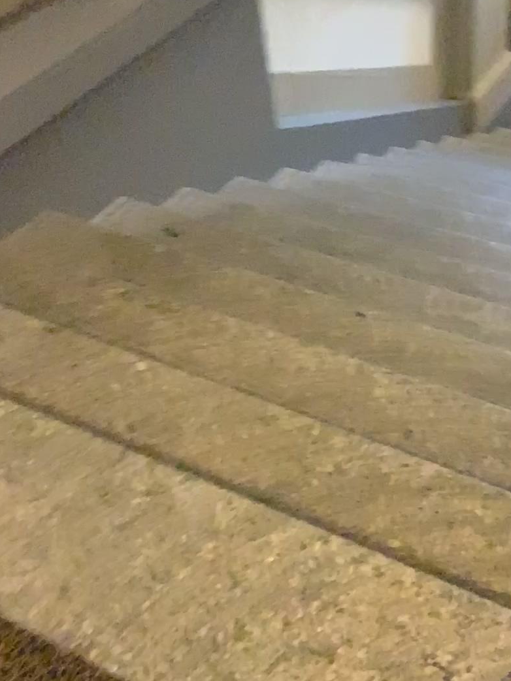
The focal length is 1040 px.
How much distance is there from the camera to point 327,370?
241 centimetres

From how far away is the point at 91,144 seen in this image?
11.1 feet

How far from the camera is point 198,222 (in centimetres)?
355

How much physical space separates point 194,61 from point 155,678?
2681 mm

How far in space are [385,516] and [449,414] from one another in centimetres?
47

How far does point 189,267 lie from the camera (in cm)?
304

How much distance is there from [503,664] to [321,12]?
363 centimetres

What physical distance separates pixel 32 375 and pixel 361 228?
1777mm

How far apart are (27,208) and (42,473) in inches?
58.8

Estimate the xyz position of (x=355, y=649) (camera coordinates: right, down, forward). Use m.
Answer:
(0.15, 0.45, 1.50)

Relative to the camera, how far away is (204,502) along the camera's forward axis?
5.73 feet

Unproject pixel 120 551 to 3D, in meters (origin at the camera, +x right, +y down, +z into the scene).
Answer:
(-0.22, 0.34, 1.69)

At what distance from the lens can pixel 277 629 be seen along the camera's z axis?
1546 millimetres

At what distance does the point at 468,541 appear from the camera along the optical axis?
1798 millimetres

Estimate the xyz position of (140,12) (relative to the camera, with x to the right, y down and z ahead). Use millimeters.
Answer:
(-360, -1028, 3254)

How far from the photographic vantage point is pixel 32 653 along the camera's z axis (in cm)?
157

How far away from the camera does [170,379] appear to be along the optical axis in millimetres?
2275
